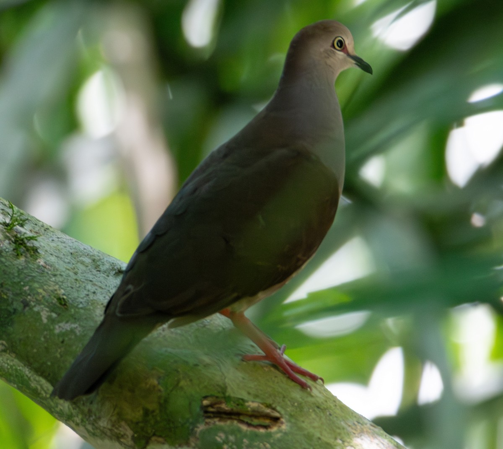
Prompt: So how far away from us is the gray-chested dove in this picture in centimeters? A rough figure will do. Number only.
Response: 49

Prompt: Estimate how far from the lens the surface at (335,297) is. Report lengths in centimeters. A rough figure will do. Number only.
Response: 47

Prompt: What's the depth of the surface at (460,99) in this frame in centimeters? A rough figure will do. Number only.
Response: 52

